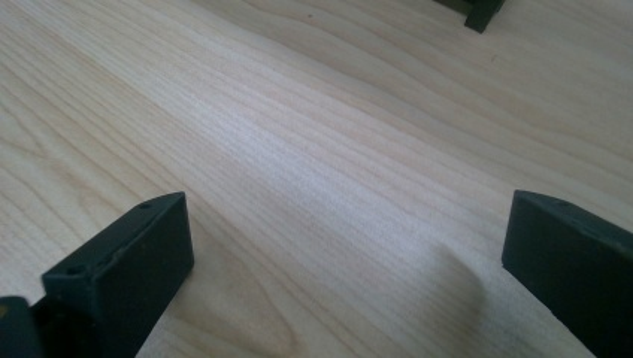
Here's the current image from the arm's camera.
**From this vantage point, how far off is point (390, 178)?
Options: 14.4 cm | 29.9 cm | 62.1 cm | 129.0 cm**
14.4 cm

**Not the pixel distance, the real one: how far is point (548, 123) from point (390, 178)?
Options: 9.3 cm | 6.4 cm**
9.3 cm

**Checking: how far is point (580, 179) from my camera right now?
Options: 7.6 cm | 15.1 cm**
15.1 cm

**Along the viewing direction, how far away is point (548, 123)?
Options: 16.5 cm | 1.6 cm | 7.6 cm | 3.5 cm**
16.5 cm

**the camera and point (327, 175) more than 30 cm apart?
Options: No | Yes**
No

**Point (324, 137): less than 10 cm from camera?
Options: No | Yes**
No

